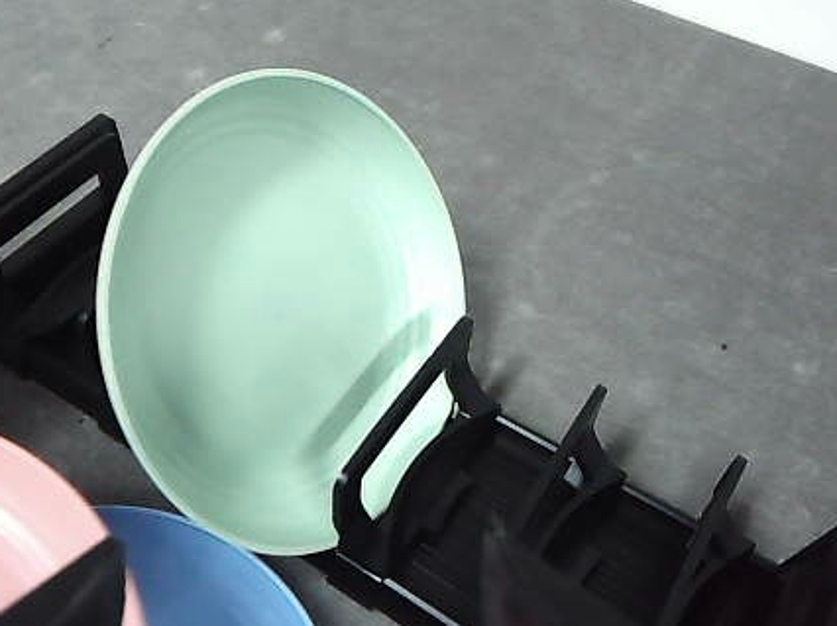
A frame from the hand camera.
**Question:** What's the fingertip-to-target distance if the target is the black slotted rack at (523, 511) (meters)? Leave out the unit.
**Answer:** 0.226

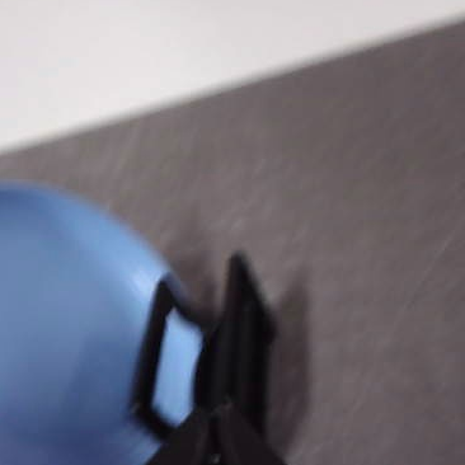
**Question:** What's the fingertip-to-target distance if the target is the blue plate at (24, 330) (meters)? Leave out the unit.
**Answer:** 0.245

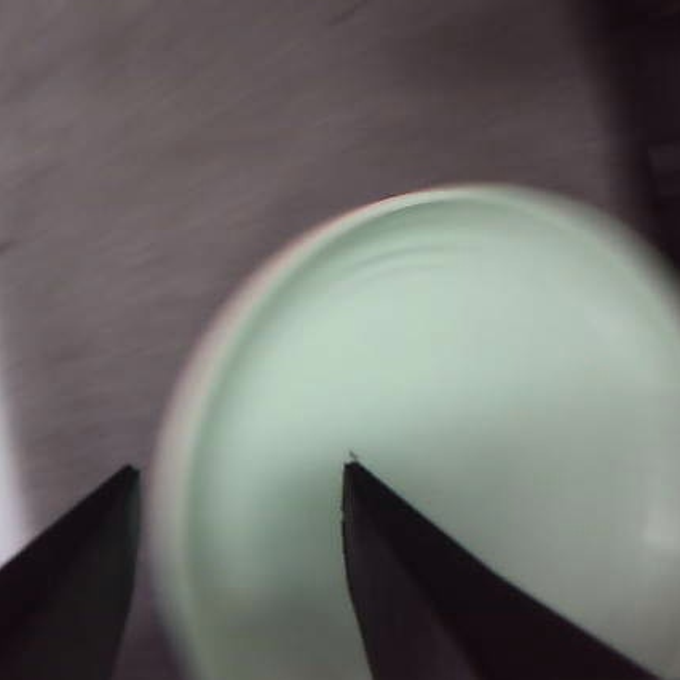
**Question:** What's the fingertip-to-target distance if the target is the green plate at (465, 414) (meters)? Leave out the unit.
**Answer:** 0.151

